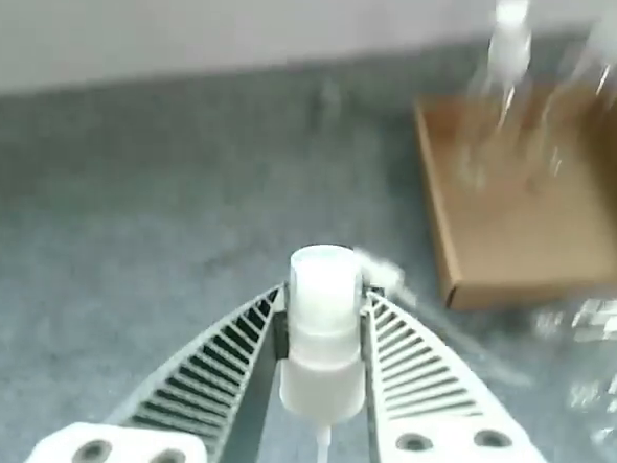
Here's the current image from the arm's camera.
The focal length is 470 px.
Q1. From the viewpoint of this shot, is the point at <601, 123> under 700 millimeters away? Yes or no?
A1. yes

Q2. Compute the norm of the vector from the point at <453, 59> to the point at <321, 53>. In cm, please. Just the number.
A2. 12.3

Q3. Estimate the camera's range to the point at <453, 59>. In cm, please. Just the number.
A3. 43.6

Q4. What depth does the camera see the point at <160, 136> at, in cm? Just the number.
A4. 43.9

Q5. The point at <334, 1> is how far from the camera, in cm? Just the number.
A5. 41.4

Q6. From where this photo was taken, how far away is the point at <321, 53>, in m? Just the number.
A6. 0.459

